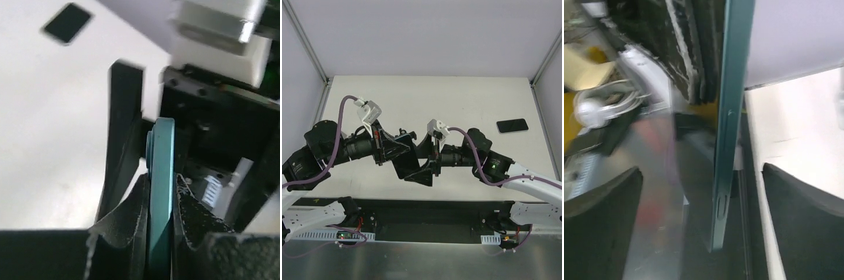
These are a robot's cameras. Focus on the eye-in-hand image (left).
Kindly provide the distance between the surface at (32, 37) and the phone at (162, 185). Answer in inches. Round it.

Approx. 27 inches

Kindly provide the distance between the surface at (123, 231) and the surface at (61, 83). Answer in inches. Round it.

Approx. 24 inches

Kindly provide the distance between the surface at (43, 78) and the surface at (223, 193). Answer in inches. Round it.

Approx. 19 inches

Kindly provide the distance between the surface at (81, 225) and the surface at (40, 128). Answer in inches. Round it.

Approx. 8 inches

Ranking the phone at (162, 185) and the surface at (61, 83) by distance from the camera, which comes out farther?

The surface at (61, 83)

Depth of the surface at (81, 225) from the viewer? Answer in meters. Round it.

Approx. 0.51 meters

